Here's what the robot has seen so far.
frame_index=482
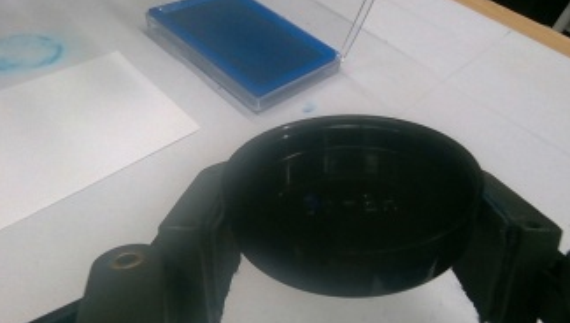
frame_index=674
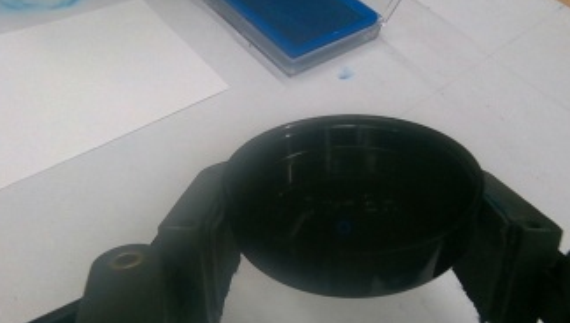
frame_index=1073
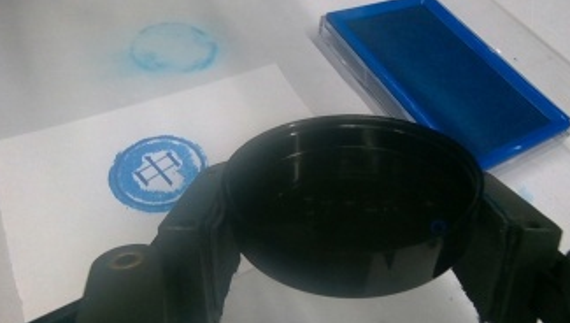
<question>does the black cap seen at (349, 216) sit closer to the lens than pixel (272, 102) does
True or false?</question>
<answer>true</answer>
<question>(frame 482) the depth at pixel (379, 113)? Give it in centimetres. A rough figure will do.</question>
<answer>28 cm</answer>
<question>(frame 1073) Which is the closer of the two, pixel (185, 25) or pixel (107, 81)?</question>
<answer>pixel (107, 81)</answer>
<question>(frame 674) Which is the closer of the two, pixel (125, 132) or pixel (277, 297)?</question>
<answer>pixel (277, 297)</answer>
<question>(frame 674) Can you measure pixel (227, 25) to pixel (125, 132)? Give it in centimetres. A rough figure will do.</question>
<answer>11 cm</answer>
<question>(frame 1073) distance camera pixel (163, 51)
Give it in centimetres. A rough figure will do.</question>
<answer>23 cm</answer>
